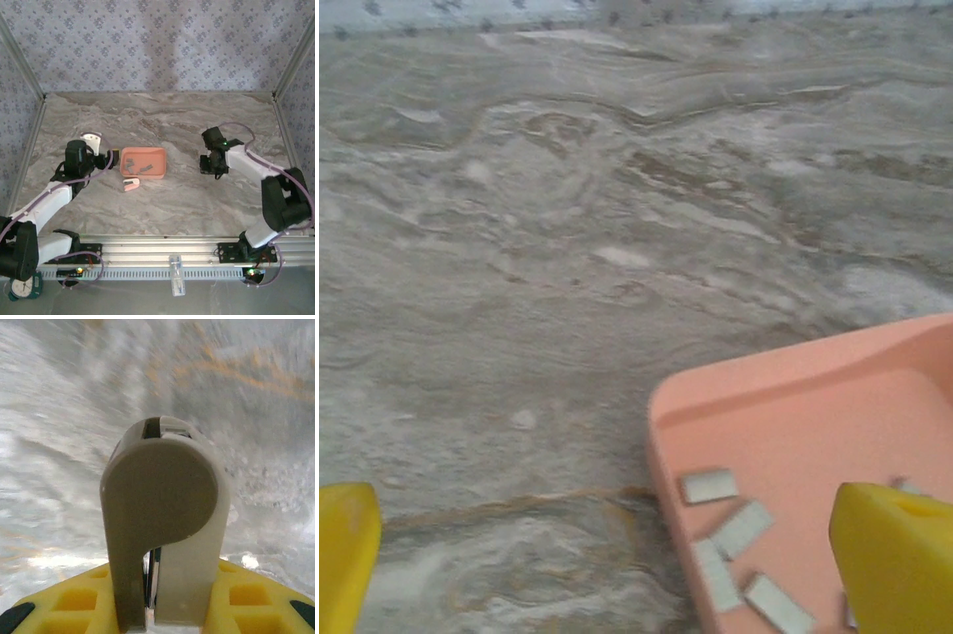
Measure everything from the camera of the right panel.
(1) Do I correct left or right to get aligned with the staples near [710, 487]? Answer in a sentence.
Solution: From the hand's current position, the staples near [710, 487] are to the right.
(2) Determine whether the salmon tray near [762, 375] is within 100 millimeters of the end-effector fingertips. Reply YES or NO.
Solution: NO.
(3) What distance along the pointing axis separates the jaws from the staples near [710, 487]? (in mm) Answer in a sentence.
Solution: The forward offset of the staples near [710, 487] from the gripper's fingertips along the gripper's pointing direction is 104 millimeters.
